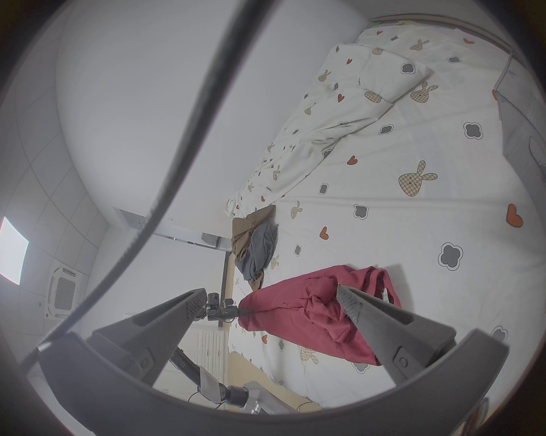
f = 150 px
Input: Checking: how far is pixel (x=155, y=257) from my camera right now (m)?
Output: It's roughly 2.460 m from the lens.
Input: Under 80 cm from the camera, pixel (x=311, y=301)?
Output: yes
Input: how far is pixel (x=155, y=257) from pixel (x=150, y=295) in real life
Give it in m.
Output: Looks like 0.758 m.
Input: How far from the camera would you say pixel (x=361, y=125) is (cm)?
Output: Looks like 37.4 cm.
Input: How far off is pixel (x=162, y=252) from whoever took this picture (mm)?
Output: Close to 2573 mm.
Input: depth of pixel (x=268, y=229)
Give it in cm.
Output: Looks like 75.5 cm.
